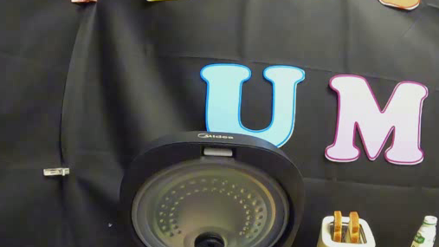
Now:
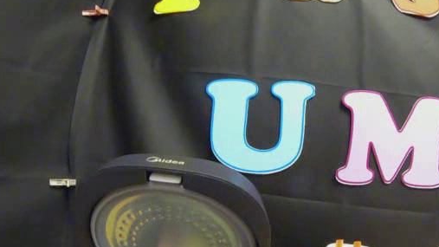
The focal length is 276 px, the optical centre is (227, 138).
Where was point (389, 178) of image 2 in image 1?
[373, 155]
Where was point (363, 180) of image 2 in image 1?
[350, 157]
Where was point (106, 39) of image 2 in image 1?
[95, 25]
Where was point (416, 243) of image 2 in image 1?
[402, 216]
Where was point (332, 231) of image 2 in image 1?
[325, 205]
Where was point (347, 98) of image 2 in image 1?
[334, 82]
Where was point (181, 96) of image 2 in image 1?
[175, 81]
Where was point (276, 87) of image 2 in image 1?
[268, 72]
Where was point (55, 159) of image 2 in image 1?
[48, 148]
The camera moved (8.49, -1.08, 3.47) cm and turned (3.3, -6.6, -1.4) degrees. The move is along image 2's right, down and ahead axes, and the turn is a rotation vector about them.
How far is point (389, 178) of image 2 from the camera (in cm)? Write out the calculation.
In image 1: (373, 155)
Lens distortion: too large to triangulate
Depth by eye ~ 68.3 cm
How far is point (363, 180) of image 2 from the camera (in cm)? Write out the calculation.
In image 1: (350, 157)
Lens distortion: too large to triangulate
Depth by eye ~ 71.1 cm
